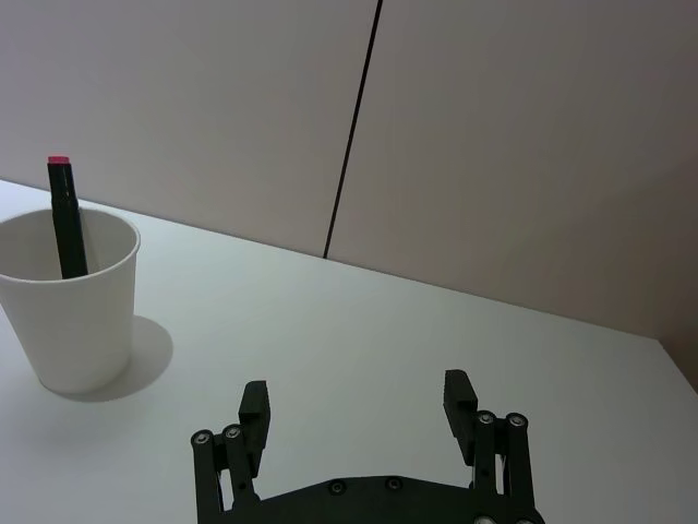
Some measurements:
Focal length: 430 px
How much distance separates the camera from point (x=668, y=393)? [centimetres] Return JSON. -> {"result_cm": 45.8}
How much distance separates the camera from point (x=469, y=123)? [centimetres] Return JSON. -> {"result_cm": 41.9}
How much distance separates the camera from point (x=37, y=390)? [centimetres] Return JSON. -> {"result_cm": 31.0}
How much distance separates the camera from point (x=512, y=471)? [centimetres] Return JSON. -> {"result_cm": 13.3}
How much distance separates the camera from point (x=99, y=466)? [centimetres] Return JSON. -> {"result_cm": 27.8}
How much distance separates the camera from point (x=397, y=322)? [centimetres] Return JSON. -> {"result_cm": 45.8}
